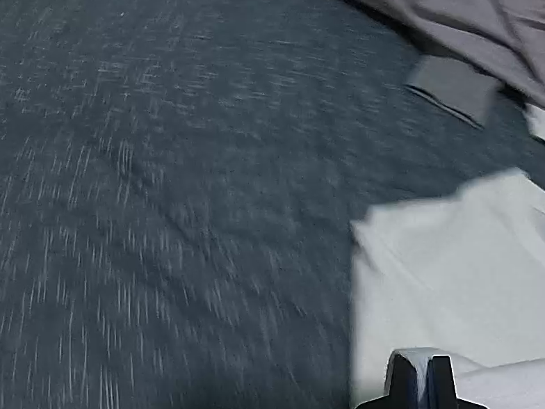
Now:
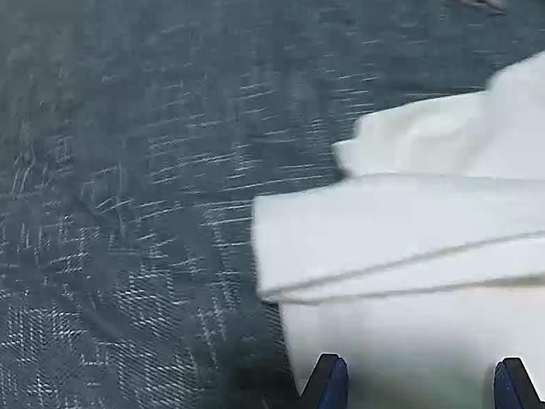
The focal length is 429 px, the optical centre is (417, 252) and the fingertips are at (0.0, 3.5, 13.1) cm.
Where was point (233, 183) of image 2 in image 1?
[287, 238]
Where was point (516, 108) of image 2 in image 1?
[474, 216]
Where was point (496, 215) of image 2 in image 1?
[448, 299]
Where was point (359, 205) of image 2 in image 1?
[365, 275]
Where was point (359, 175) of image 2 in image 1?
[367, 251]
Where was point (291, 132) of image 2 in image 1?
[325, 209]
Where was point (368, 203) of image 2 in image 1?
[370, 275]
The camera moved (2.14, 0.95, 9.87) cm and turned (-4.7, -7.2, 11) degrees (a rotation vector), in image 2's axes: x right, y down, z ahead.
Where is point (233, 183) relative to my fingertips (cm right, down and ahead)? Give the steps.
Match in image 1: (287, 238)
Lens distortion: noticeable, but triangulation still works here
With the camera's turn undone = (287, 238) rotated by (4.7, 7.2, -11) degrees = (340, 223)
Parallax in x = 340 − 233 = 107 px
Pixels from centre = 340 − 417 = -77 px
Depth = (focal length × move right − pixels from centre × move ahead) ÷ parallax = (429 × 2.14 − (-77) × 9.87) ÷ 107 = (918.06 − (-759.99)) ÷ 107 = 1678.05 ÷ 107 = 15.7 cm
Right of the camera ≈ -7.3 cm
Down from the camera ≈ -2.7 cm
Offset = (right, down, depth) − fingertips = (-7.3, -2.7, 15.7) − (0.0, 3.5, 13.1) = (-7.3, -6.2, 2.6) cm
Would the fingertips close on that exact spot? no
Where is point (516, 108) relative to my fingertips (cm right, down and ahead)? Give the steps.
Match in image 1: (474, 216)
Lens distortion: too large to triangulate
Estimated depth ≈ 20.3 cm
Right of the camera ≈ 5.0 cm
Down from the camera ≈ -7.2 cm
Offset = (right, down, depth) − fingertips = (5.0, -7.2, 20.3) − (0.0, 3.5, 13.1) = (5.0, -10.7, 7.2) cm
Would the fingertips close on that exact spot? no
